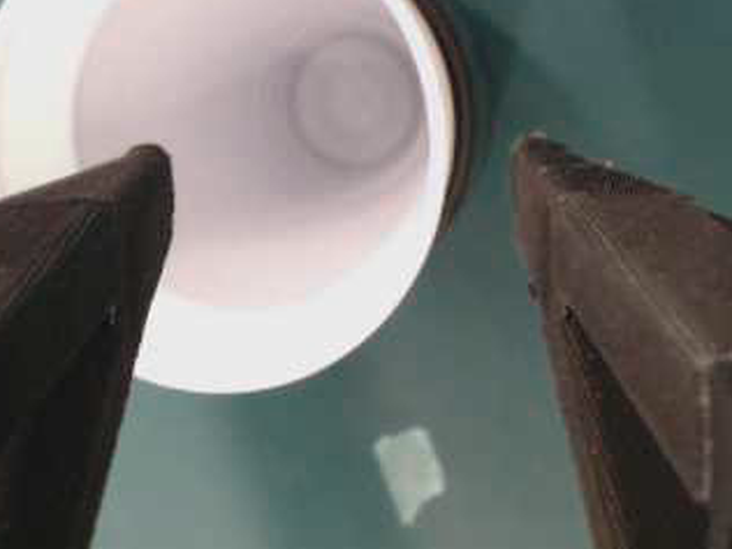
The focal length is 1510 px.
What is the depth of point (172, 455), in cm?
33.3
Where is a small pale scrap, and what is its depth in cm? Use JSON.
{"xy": [413, 473], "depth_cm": 32.6}
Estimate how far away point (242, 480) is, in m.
0.332
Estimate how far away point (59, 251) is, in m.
0.125
